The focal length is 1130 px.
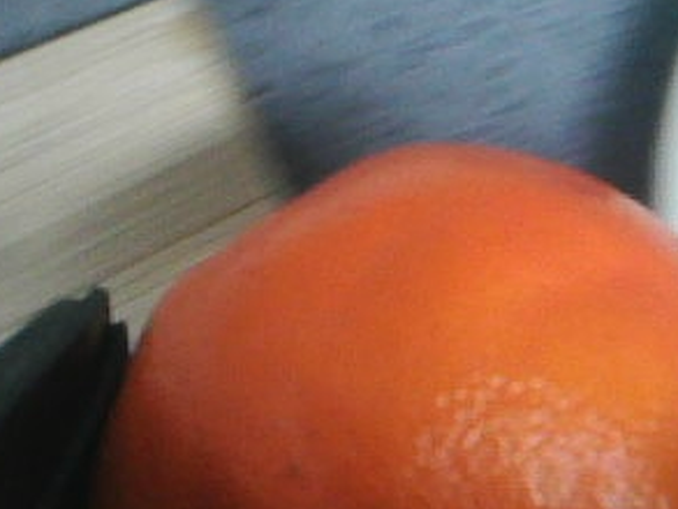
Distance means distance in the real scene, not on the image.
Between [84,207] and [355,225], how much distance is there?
76 millimetres

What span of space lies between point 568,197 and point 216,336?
0.034 metres

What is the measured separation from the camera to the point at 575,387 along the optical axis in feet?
0.285

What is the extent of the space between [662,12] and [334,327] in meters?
0.143

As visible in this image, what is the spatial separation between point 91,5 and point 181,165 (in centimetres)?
3.5

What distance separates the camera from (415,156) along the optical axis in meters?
0.114

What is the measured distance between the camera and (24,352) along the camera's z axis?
102mm

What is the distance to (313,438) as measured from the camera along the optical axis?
0.286 ft

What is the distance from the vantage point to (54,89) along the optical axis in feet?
0.549

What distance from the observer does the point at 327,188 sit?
0.370 feet

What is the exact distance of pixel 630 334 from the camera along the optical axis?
91 millimetres

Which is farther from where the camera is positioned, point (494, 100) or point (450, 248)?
point (494, 100)

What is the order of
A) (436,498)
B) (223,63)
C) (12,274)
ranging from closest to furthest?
1. (436,498)
2. (12,274)
3. (223,63)

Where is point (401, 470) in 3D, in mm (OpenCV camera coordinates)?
(5, 15, 84)

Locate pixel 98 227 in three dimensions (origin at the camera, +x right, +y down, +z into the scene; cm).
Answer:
(-3.4, -0.4, 16.8)

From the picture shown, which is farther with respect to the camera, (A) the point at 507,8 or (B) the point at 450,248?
(A) the point at 507,8

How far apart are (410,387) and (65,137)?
3.77 inches

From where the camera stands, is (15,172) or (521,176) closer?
(521,176)

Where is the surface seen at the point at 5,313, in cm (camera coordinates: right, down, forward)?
(-4.6, 0.8, 16.5)

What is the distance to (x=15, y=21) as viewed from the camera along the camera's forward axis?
0.182 m

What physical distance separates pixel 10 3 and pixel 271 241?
97 mm

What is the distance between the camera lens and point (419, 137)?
0.647ft

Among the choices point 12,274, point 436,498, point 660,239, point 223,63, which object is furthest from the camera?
point 223,63
